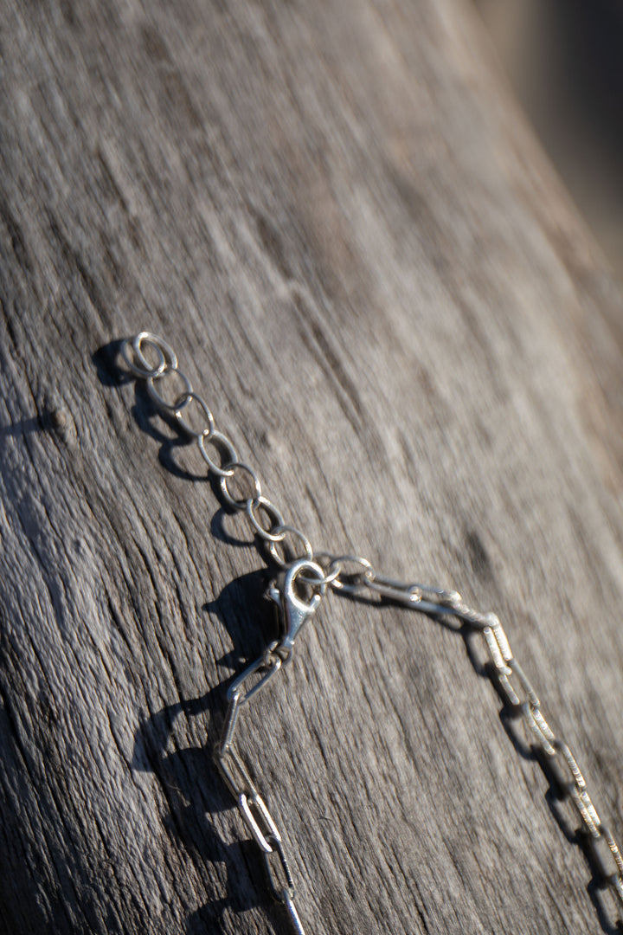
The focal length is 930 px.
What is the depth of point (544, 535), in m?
0.115
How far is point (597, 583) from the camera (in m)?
0.115
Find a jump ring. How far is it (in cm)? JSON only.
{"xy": [142, 360], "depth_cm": 10.5}
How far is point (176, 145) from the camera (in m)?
0.116
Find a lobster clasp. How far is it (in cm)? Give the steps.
Position in the image: (294, 601)
Endpoints: (284, 660), (305, 558)
Size in the image = sqrt((305 - 284)^2 + (660 - 558)^2) = 104 px
True size ≈ 1.1 cm
Distance from the camera = focal length * true size / size in the image = 930 * 1.1 / 104 = 9.8 cm
